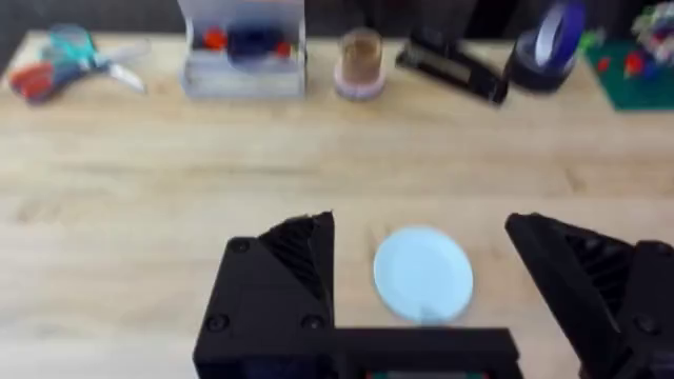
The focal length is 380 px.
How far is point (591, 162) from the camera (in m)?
0.543
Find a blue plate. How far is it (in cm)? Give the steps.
Position in the image: (422, 264)
Edges: (374, 275), (472, 275)
Apparent size = 472 - 374 = 98 px
True size: about 11.3 cm
Depth = focal length * true size / apparent size = 380 * 11.3 / 98 = 43.8 cm
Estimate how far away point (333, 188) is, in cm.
50.8
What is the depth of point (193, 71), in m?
0.581
